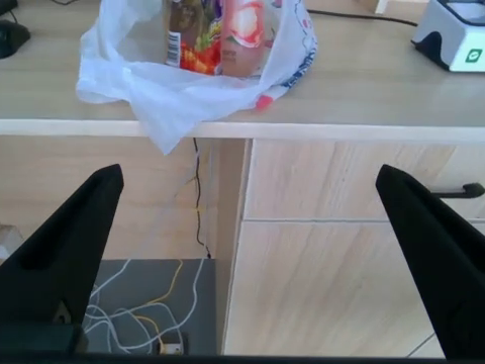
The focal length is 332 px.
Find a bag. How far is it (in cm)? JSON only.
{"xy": [168, 91], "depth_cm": 28.1}
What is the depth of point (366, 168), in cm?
37.6
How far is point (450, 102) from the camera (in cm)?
38.4
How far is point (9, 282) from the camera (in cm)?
7.5
